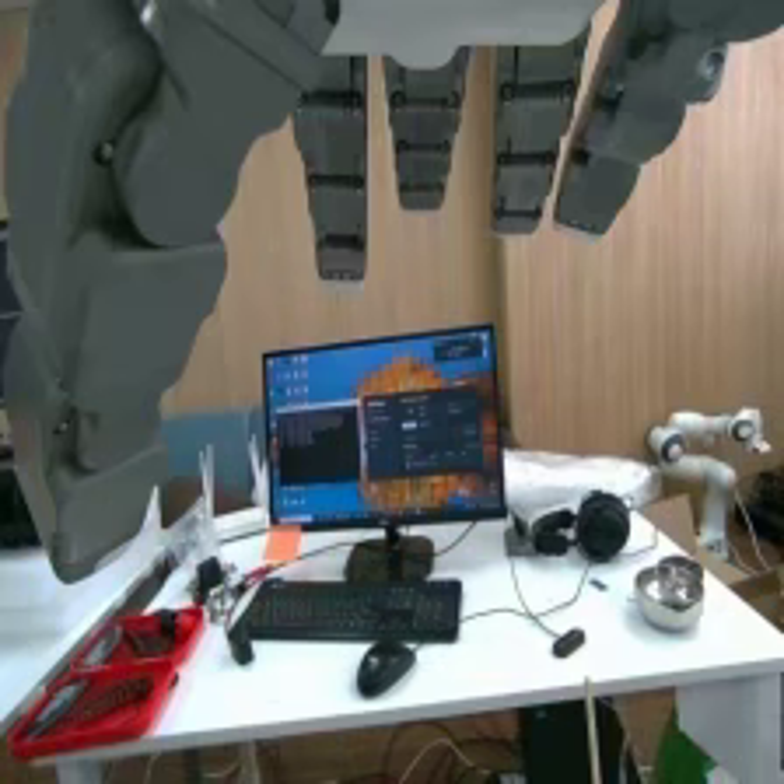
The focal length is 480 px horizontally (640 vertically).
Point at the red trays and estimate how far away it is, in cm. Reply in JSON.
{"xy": [141, 712], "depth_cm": 74.8}
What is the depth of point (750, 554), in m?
2.647
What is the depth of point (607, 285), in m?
2.564
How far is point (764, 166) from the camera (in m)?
2.609
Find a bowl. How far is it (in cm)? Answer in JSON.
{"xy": [670, 600], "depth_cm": 80.4}
